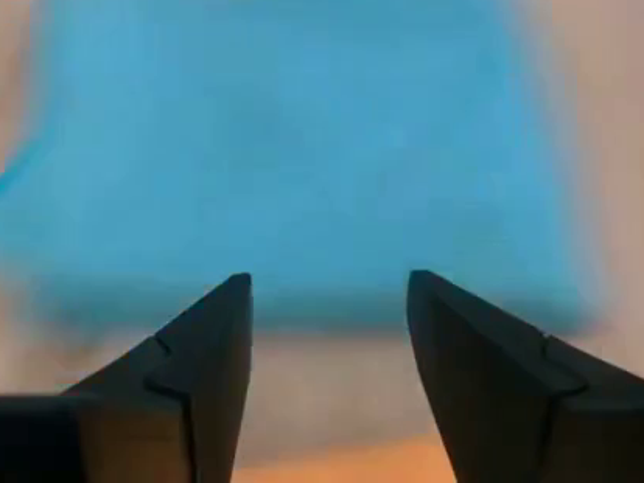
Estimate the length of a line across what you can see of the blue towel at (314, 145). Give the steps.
Real size ≈ 21.1 cm
Endpoints: (23, 143), (559, 147)
Apparent size = √((559 - 23)² + (147 - 143)²) = 536 px
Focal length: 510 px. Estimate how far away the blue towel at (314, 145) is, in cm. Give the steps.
Depth = focal length × real size / apparent size = 510 × 21.1 / 536 = 20.1 cm
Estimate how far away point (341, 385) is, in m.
0.154
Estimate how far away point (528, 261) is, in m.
0.171
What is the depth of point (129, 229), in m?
0.182
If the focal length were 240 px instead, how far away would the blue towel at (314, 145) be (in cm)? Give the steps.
Depth = focal length × real size / apparent size = 240 × 21.1 / 536 = 9.4 cm
